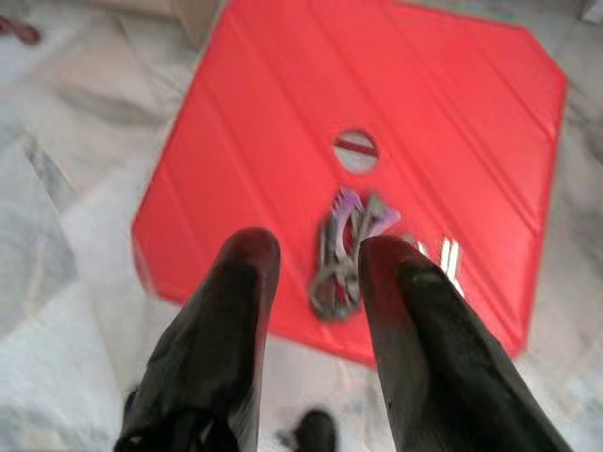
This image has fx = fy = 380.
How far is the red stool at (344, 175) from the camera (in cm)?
25.7
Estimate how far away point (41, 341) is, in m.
0.676
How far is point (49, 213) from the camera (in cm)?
73.7
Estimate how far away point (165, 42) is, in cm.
83.1
